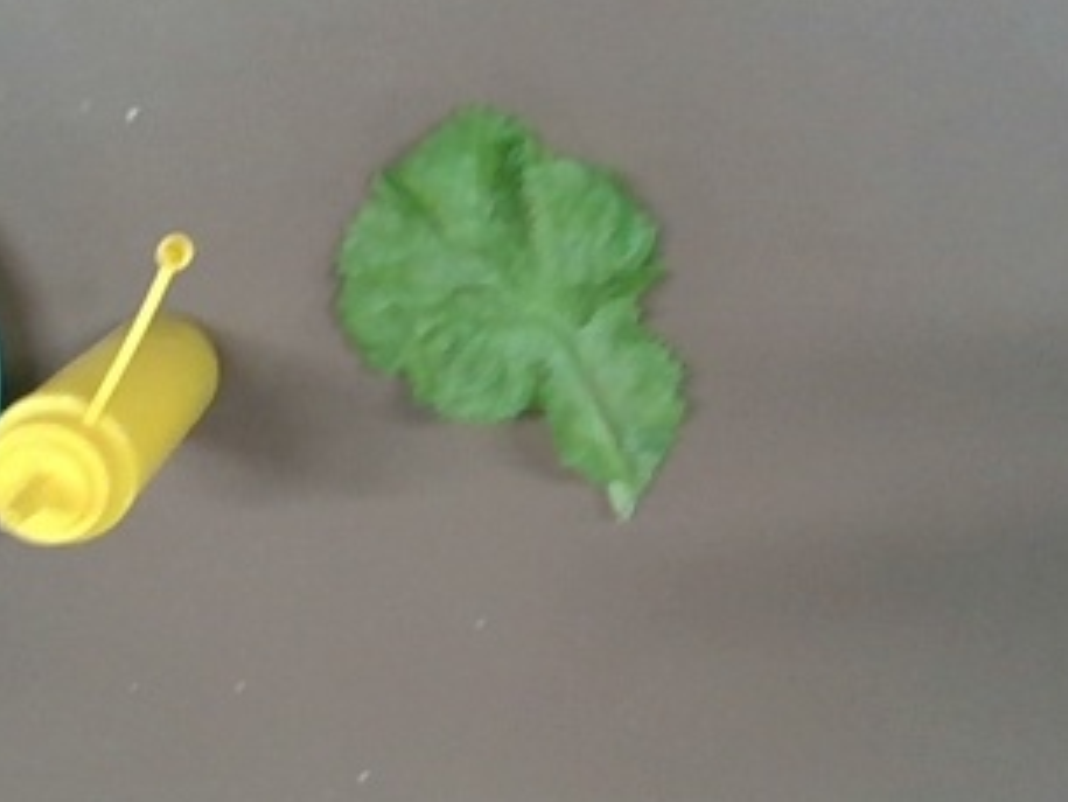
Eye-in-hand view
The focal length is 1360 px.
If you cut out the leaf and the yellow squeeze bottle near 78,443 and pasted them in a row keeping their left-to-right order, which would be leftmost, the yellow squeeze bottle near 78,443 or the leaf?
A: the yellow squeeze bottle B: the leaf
A: the yellow squeeze bottle
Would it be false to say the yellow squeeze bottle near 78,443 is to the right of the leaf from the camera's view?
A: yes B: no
A: yes
